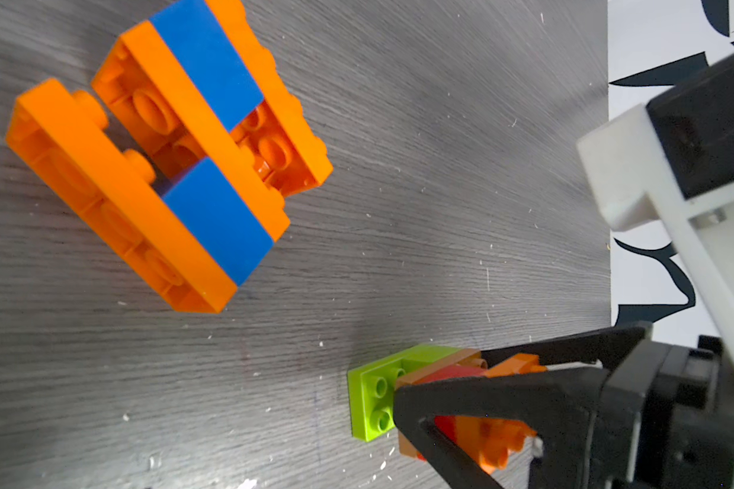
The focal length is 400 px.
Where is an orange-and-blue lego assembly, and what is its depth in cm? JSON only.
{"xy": [187, 80], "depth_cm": 11.1}
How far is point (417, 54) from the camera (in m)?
0.242
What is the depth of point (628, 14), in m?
0.620
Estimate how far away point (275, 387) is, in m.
0.167
